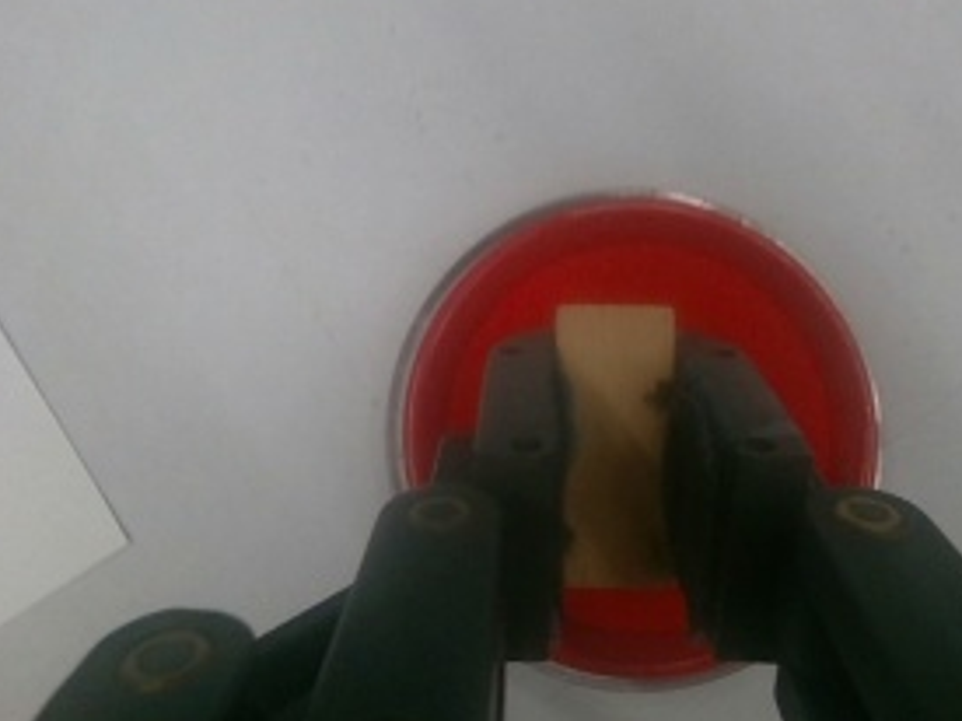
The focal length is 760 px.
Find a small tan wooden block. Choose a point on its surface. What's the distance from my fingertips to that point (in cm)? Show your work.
Where the fingertips would meet: pixel (608, 418), depth ~ 11.2 cm
Small tan wooden block: pixel (617, 463), depth ~ 9.7 cm
Ahead = object depth - fingertip depth = 9.7 - 11.2 = -1.5 cm
Right of the fingertips ~ 0.0 cm
Down from the fingertips ~ 0.5 cm
Straight-line distance = sqrt(ahead**2 + right**2 + down**2) = sqrt((-1.5)**2 + 0.0**2 + 0.5**2) = 1.6 cm
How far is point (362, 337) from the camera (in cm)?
13.4
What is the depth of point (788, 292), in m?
0.125
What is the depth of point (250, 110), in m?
0.137
